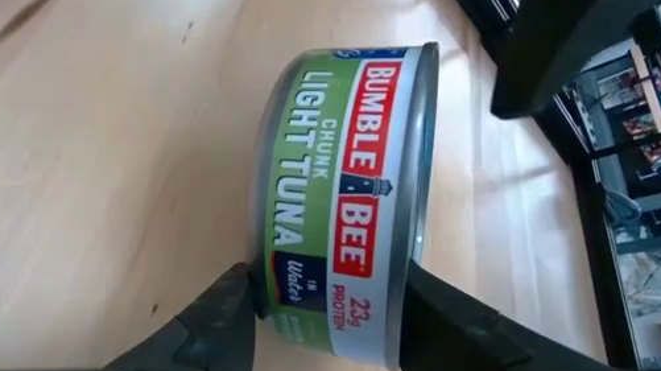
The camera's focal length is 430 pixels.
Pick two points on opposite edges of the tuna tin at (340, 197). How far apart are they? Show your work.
Actual size ~ 6.8 cm
Endpoints: (326, 350), (354, 48)
Apparent size = sqrt((354 - 326)**2 + (350 - 48)**2) = 303 px
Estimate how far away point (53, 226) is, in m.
0.094
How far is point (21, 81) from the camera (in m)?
0.097
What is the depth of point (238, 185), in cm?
13.3
